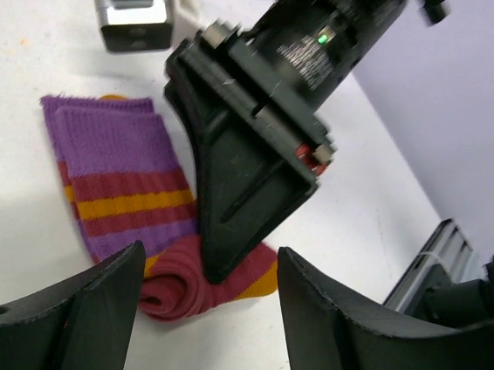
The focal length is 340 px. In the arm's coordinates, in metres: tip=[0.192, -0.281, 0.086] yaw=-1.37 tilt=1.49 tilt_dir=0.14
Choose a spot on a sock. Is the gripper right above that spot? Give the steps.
Sock: at (128, 192)
Spot straight below the gripper: (156, 284)
Error right in the picture ≈ -0.021 m
Error up in the picture ≈ 0.058 m
Picture right, in the arm's axes = (cos(yaw), sin(yaw)) = (cos(-1.37), sin(-1.37)) = (0.199, -0.980)
Picture up, in the arm's axes = (-sin(yaw), cos(yaw)) = (0.980, 0.199)
Move = error right * picture right + error up * picture up = -0.021 * (0.199, -0.980) + 0.058 * (0.980, 0.199) = (0.053, 0.032) m
Goal = tip + move = (0.192, -0.281) + (0.053, 0.032) = (0.245, -0.249) m
Length of the move = sqrt(0.053^2 + 0.032^2) = 0.062 m
Lined up (within 0.02 m)? 0.062 >= 0.02, so no
